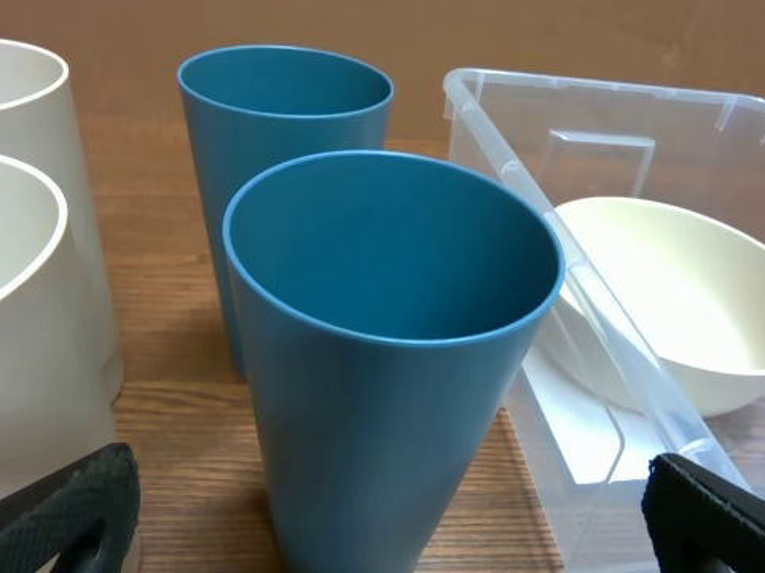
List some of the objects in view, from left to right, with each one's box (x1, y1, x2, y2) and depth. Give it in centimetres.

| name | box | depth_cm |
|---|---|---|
| blue cup | [177, 46, 394, 376] | 25.6 |
| blue cup | [223, 151, 564, 573] | 20.9 |

